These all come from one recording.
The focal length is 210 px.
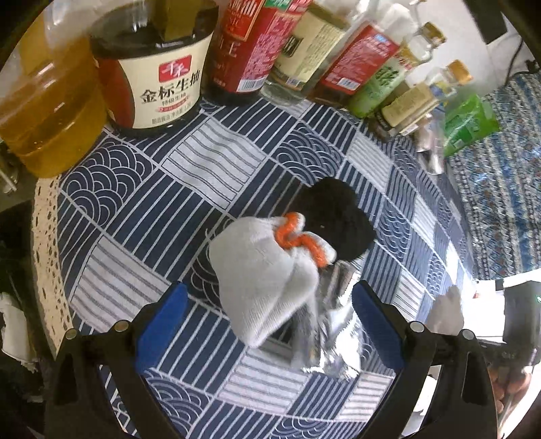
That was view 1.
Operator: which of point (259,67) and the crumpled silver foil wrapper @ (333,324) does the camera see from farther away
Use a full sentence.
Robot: Measured from the camera, the farther of point (259,67) and the crumpled silver foil wrapper @ (333,324) is point (259,67).
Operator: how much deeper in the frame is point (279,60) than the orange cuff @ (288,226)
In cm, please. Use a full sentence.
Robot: The additional distance from the camera to point (279,60), beyond the orange cuff @ (288,226), is 2.3 cm.
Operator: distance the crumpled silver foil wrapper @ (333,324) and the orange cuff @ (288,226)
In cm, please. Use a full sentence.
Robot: The estimated distance from the orange cuff @ (288,226) to the crumpled silver foil wrapper @ (333,324) is 7.5 cm.
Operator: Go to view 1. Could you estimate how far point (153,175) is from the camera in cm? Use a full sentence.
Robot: Seen from the camera, point (153,175) lies at a depth of 15.4 cm.
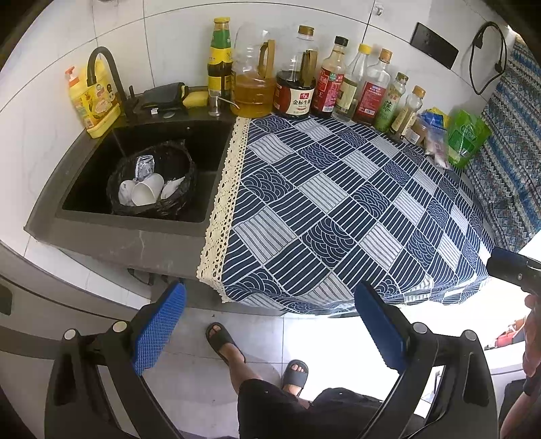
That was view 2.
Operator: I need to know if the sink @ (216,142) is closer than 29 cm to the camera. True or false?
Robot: False
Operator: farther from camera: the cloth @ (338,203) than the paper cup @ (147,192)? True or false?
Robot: False
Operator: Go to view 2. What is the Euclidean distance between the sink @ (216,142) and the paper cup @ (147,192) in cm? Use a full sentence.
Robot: The Euclidean distance from the sink @ (216,142) to the paper cup @ (147,192) measures 23.2 cm.
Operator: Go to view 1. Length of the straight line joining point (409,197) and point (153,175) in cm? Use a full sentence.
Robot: Point (409,197) and point (153,175) sit about 35.4 cm from each other.
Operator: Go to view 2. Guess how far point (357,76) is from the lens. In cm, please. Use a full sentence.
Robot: Point (357,76) sits 40.3 cm from the camera.
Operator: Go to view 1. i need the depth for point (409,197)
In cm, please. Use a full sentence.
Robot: Point (409,197) sits 28.6 cm from the camera.
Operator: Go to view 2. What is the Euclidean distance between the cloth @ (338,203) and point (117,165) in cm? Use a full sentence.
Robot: Measured point to point, the cloth @ (338,203) and point (117,165) are 57.5 cm apart.
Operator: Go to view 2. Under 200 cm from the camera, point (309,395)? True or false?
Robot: True
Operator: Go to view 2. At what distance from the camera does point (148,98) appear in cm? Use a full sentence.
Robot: From where the picture was taken, point (148,98) is about 46.1 cm away.
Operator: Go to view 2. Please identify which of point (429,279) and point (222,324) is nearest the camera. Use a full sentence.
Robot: When point (429,279) and point (222,324) are compared by distance to the camera, the closer is point (429,279).
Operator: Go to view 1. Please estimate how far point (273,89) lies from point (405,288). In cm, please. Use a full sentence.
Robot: The straight-line distance between point (273,89) and point (405,288) is 30.7 cm.
